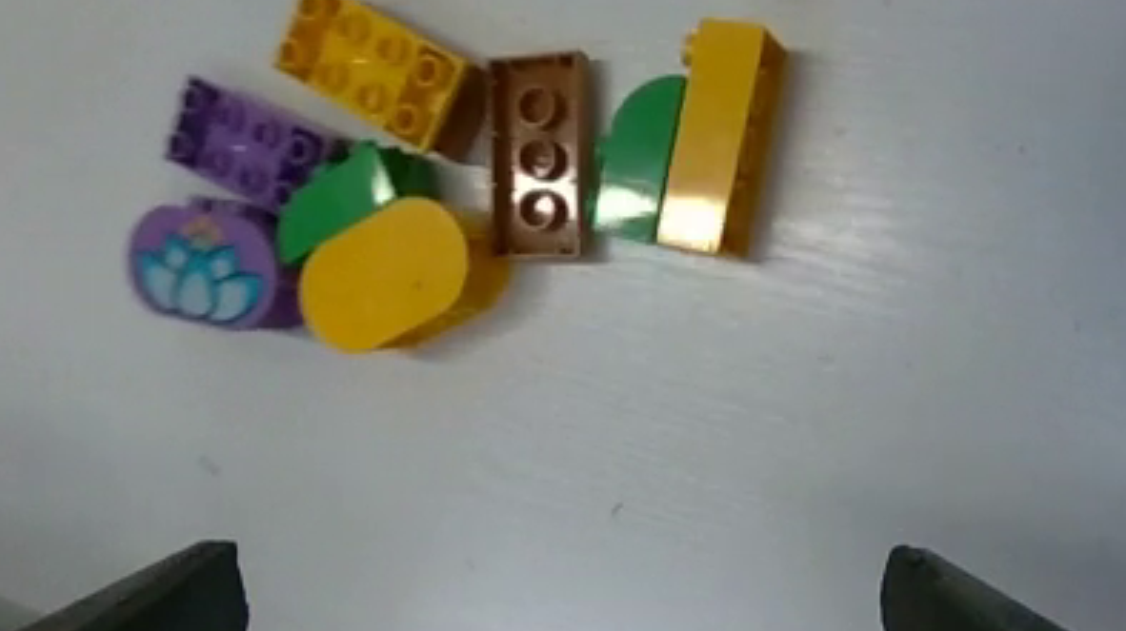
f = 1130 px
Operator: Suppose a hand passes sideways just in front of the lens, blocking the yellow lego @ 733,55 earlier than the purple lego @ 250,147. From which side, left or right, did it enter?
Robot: Right.
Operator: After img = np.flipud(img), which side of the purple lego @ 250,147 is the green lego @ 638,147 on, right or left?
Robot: Right.
